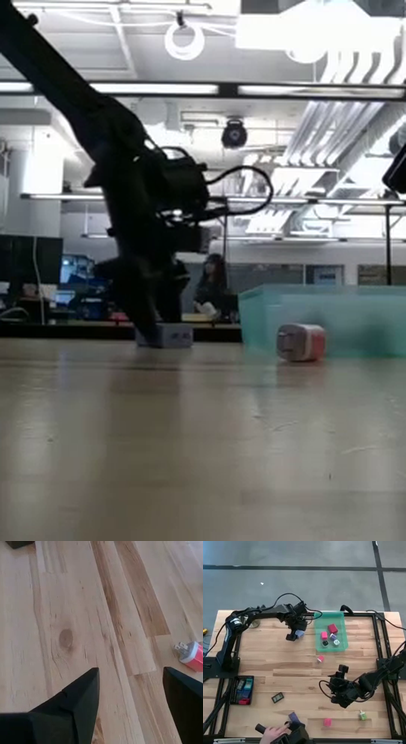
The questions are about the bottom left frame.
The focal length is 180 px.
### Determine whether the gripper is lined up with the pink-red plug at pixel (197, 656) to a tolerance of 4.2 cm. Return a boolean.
False

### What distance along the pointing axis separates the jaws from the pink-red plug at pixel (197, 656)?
12.1 cm

